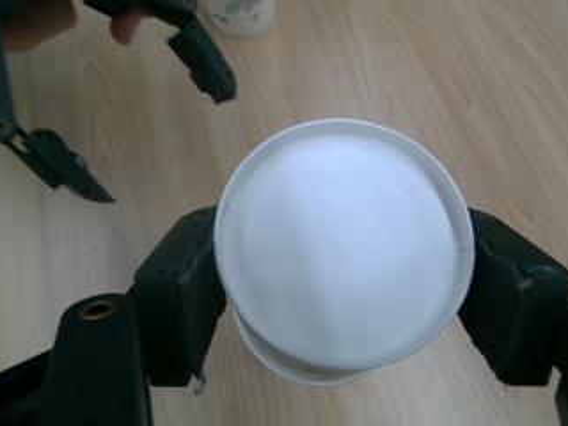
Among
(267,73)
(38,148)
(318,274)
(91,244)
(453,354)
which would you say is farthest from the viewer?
(267,73)

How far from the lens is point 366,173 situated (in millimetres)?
83

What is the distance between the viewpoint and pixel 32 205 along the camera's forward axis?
0.290 meters

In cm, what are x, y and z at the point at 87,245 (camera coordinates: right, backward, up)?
(-13.8, -27.8, -2.3)

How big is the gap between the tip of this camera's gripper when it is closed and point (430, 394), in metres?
0.180

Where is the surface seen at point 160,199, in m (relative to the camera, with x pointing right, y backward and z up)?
(-0.089, -0.285, 0.010)

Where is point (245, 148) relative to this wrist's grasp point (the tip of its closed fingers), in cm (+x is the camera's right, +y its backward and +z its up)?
(-4.3, -18.1, 5.5)

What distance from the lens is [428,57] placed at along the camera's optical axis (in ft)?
1.011

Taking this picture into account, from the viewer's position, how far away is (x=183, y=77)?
0.315m

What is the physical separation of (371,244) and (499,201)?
0.236m

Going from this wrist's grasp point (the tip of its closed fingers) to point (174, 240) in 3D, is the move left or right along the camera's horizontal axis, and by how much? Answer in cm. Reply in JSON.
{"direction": "left", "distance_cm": 3.7}

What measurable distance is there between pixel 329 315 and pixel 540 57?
13.31 inches

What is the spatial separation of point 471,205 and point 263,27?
0.709ft

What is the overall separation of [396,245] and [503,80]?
0.954 feet

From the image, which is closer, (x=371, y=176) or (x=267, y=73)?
(x=371, y=176)

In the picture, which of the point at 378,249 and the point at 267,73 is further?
the point at 267,73

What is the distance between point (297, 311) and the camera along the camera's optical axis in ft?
0.242

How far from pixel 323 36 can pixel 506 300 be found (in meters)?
0.299

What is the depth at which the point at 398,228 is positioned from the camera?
0.079 meters

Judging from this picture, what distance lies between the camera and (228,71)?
0.661 ft

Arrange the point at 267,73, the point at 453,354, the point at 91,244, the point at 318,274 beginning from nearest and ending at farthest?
the point at 318,274, the point at 453,354, the point at 91,244, the point at 267,73

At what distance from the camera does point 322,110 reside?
29.9 centimetres

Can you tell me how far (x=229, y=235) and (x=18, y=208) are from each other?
0.911 ft

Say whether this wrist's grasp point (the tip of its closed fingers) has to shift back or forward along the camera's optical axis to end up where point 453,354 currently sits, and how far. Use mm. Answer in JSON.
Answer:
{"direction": "forward", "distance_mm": 129}

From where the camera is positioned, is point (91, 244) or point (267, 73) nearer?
point (91, 244)

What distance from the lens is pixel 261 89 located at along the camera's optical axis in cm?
30.8

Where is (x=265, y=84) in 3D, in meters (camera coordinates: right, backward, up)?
(-0.014, -0.309, 0.103)
